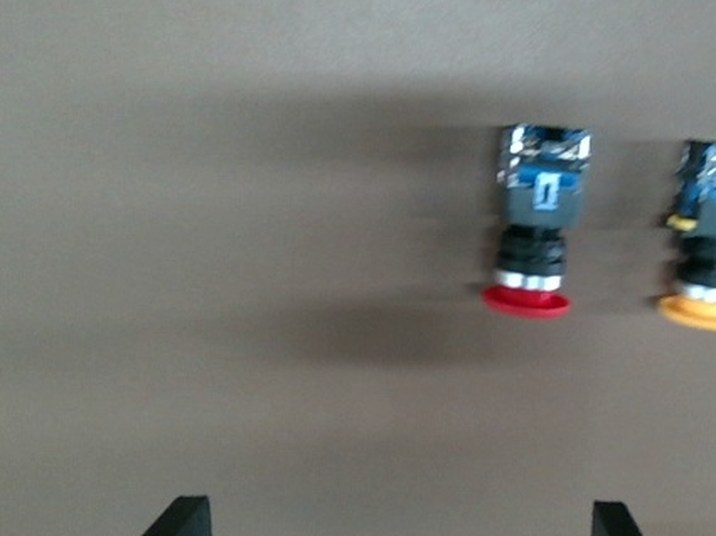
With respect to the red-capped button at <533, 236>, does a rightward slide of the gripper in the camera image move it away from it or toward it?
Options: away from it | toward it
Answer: toward it
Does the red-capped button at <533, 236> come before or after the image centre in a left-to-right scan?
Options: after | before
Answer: after
